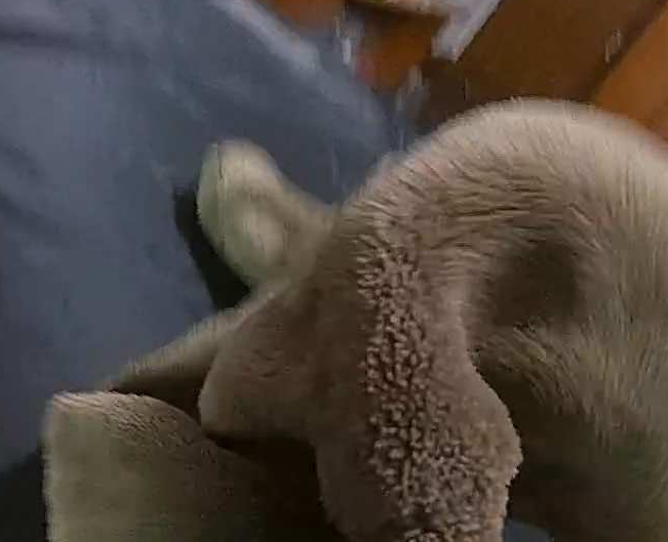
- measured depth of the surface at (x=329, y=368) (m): 0.09
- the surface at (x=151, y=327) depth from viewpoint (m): 0.29
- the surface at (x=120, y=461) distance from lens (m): 0.12
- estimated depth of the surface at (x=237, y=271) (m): 0.36
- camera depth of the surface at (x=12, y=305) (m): 0.26
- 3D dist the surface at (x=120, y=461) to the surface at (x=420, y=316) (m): 0.07
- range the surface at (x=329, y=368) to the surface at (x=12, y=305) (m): 0.22
